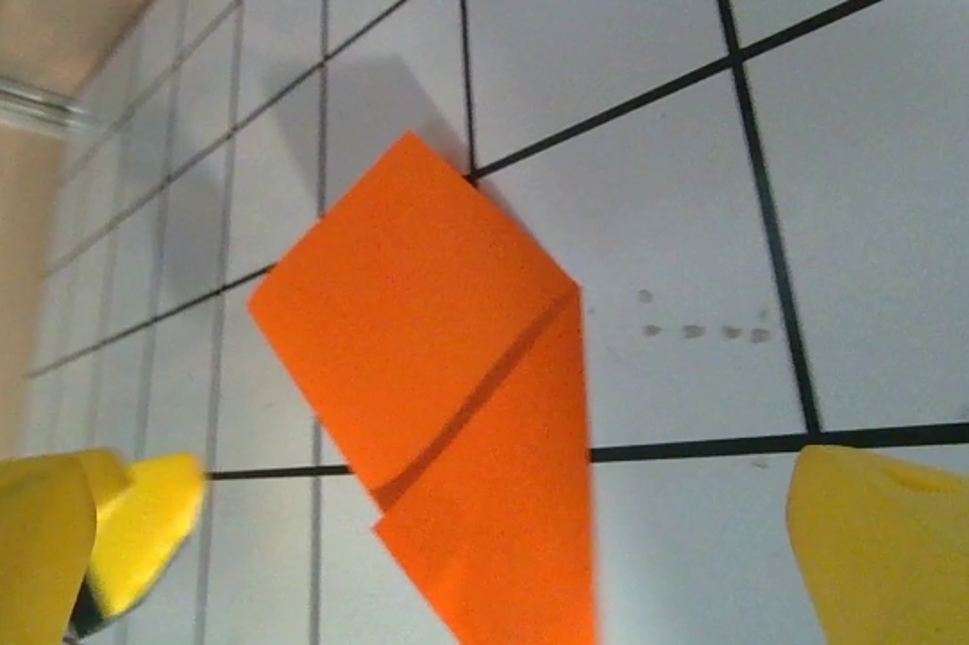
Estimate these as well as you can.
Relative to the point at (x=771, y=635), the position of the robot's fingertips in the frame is higher.
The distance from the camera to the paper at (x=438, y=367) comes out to 0.235 m.
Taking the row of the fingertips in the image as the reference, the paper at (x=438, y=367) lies above it.
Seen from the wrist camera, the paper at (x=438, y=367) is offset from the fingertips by 0.004 m right.
